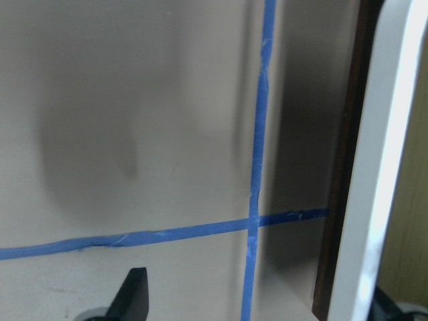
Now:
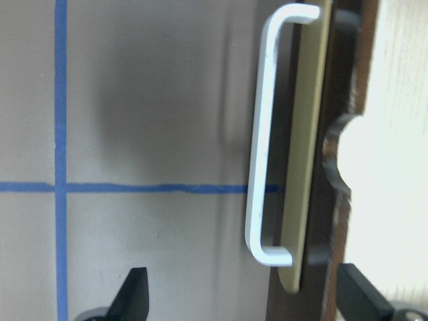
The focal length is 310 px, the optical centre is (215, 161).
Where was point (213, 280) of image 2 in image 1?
out of view
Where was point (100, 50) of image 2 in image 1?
out of view
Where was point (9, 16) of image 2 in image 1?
out of view
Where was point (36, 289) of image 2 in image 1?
out of view
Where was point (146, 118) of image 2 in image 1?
[27, 138]
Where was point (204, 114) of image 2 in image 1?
[130, 127]
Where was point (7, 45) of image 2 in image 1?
out of view
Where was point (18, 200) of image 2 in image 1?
out of view
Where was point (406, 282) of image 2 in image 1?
out of view
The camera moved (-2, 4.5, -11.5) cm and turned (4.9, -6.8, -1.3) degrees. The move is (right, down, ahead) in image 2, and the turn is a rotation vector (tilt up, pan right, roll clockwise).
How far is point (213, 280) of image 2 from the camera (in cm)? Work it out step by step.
Same point in image 1: out of view, so can't triangulate
Estimated depth ≈ 36.6 cm
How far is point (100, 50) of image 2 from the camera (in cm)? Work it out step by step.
Same point in image 1: out of view, so can't triangulate
Estimated depth ≈ 29.7 cm
